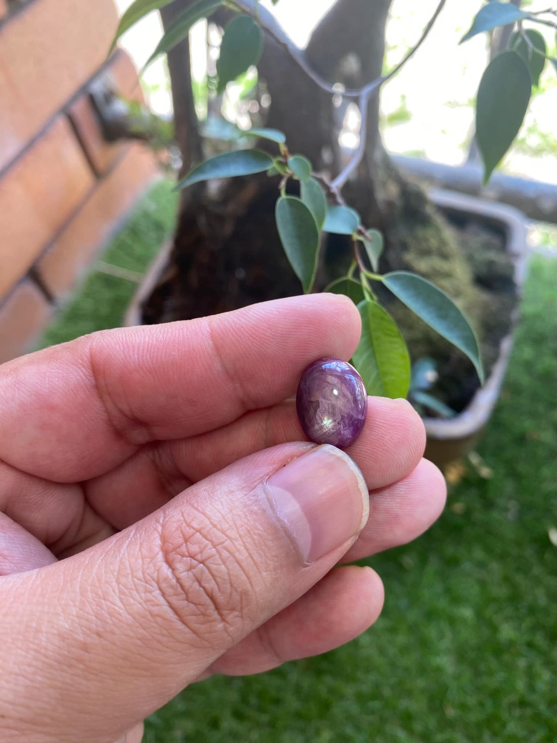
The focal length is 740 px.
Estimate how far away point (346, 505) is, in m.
0.34
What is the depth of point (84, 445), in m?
0.39
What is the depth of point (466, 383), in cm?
53.4
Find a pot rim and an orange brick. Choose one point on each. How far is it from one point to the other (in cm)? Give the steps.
Pot rim: pixel (498, 370), depth ~ 51.8 cm
Orange brick: pixel (96, 221), depth ~ 76.4 cm
Offset across the image ~ 37.6 cm
Depth offset = 76.4 - 51.8 = 24.6 cm
Distance = sqrt(offset across the image**2 + depth offset**2) = sqrt(37.6**2 + 24.6**2) = 44.9 cm
